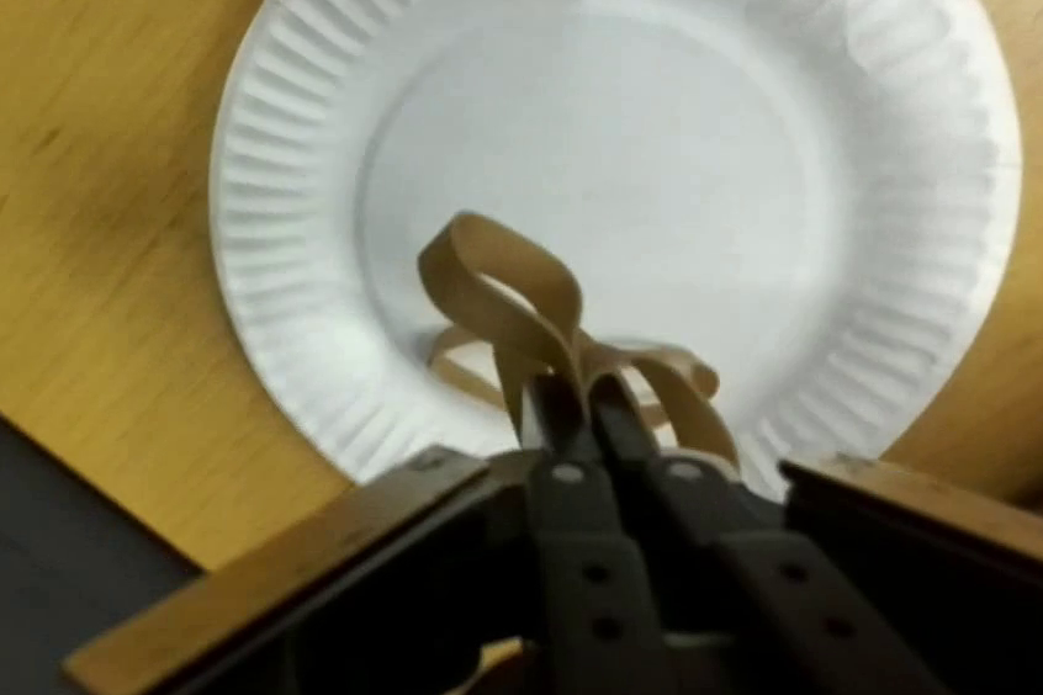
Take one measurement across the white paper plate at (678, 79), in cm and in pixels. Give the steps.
Physical span ≈ 22.3 cm
Edges: (211, 198), (1017, 198)
Span in the image = 1017 - 211 = 806 px
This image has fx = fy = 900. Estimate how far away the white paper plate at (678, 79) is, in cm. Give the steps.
Distance = focal length * physical span / span in the image = 900 * 22.3 / 806 = 24.9 cm
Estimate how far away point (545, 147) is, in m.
0.27
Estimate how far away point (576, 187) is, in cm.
26.9
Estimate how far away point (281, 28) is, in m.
0.25
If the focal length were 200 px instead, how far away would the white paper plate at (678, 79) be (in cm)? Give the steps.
Distance = focal length * physical span / span in the image = 200 * 22.3 / 806 = 5.5 cm
